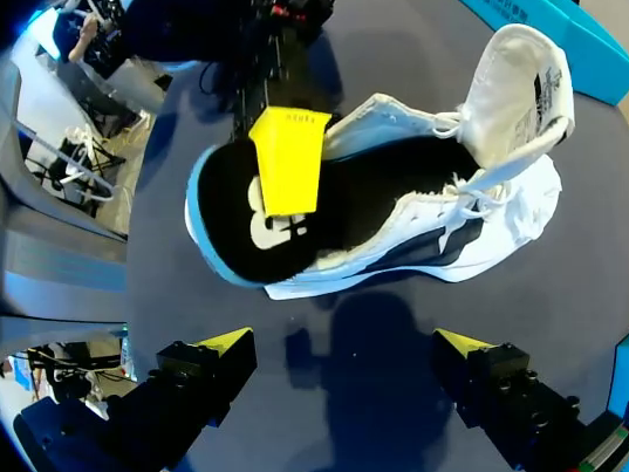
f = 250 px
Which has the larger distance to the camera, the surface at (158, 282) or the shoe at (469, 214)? It would be the surface at (158, 282).
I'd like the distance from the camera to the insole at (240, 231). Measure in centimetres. Depth: 9.2 centimetres.
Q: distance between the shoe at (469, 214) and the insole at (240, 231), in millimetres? Somewhere around 111 millimetres.
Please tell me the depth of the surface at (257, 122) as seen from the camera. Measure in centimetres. Maybe 8.8 centimetres.
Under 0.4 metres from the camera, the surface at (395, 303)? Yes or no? Yes
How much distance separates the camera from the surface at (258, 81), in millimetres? 92 millimetres from the camera.
